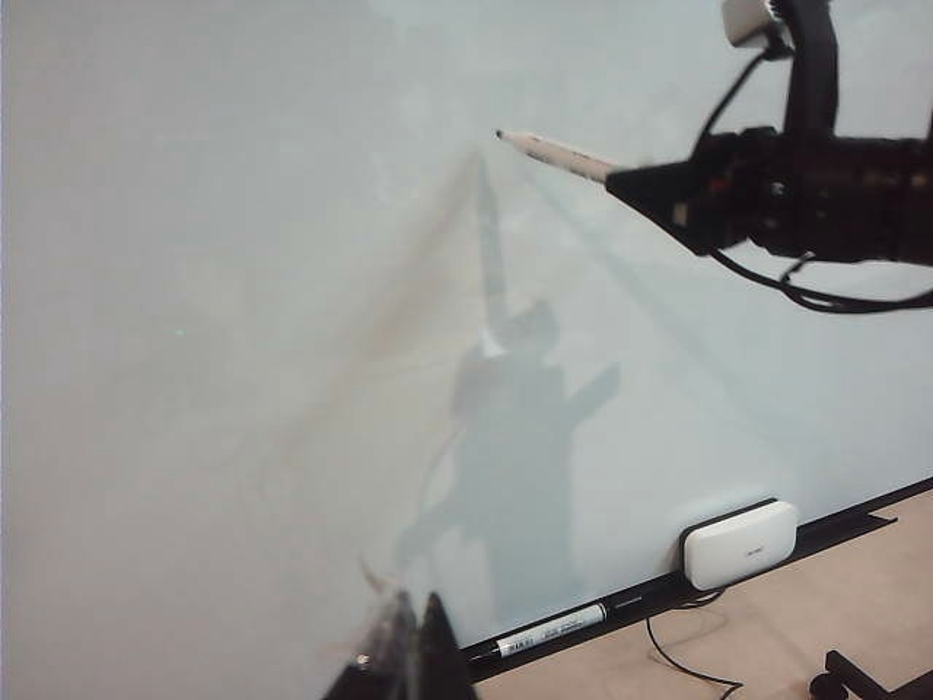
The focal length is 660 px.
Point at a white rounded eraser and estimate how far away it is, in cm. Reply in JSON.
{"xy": [742, 544], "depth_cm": 64.5}
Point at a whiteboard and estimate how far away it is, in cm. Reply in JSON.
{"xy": [220, 292], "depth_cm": 43.4}
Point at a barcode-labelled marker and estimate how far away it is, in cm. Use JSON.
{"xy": [553, 632], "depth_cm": 60.4}
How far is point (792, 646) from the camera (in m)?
1.43
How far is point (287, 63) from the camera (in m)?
0.41
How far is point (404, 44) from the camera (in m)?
0.43
